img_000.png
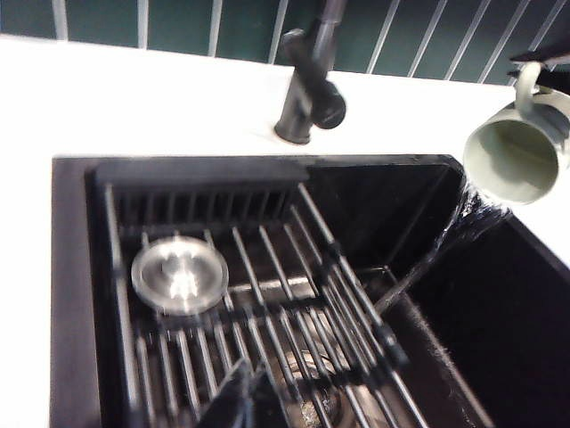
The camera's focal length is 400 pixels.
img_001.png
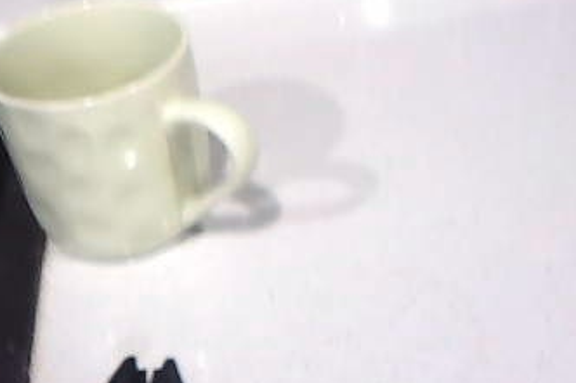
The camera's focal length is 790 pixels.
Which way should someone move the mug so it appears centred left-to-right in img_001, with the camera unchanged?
right
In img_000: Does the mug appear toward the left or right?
right
